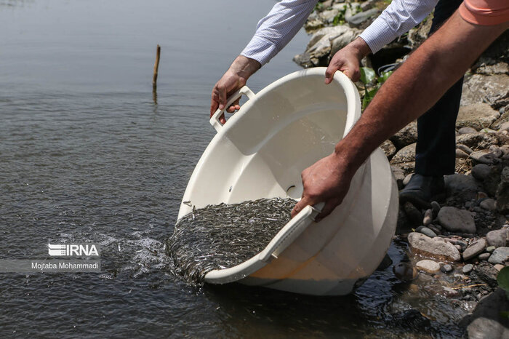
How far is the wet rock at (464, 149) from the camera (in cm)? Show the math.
Edge pixels: (456, 144), (472, 152)
True span ~ 14.6 cm
Apparent span = sqrt((472 - 456)**2 + (152 - 144)**2) = 18 px
Focal length ~ 520 px
Distance = focal length * true span / apparent span = 520 * 14.6 / 18 = 421.8 cm
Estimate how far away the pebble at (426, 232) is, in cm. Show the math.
Edge pixels: (417, 227), (436, 236)
True span ~ 13.8 cm
Apparent span = sqrt((436 - 417)**2 + (236 - 227)**2) = 21 px
Distance = focal length * true span / apparent span = 520 * 13.8 / 21 = 341.7 cm
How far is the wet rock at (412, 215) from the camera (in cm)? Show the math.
Edge pixels: (403, 204), (421, 222)
True span ~ 18.0 cm
Apparent span = sqrt((421 - 403)**2 + (222 - 204)**2) = 25 px
Distance = focal length * true span / apparent span = 520 * 18.0 / 25 = 374.4 cm
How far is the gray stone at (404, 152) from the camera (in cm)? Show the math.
Edge pixels: (391, 158), (415, 158)
True span ~ 19.6 cm
Apparent span = 415 - 391 = 24 px
Distance = focal length * true span / apparent span = 520 * 19.6 / 24 = 424.7 cm
